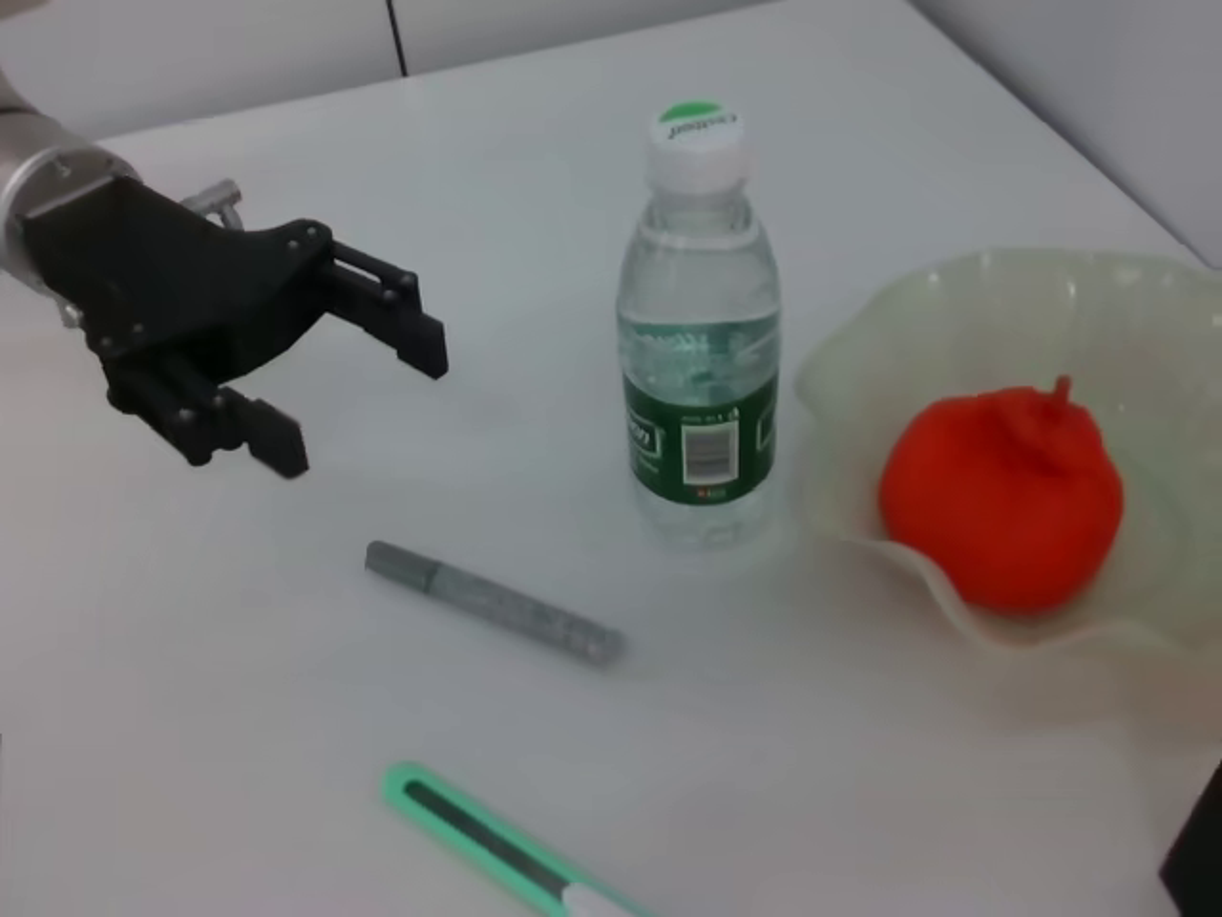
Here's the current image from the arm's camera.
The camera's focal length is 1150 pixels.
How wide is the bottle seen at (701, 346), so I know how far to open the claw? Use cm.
Best guess: 5.8 cm.
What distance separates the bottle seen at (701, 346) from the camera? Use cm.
40.6 cm or so.
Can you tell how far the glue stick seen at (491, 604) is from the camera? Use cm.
Maybe 45.1 cm.
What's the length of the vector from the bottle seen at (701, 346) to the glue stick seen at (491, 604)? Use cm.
Just about 13.2 cm.
